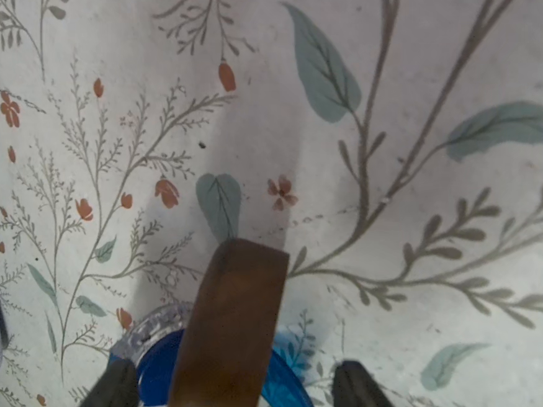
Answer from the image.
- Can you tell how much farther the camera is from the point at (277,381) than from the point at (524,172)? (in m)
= 0.049
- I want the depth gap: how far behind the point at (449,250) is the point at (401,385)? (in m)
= 0.024
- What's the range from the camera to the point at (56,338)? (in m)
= 0.247
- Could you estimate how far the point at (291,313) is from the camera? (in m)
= 0.149
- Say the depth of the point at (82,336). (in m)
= 0.230
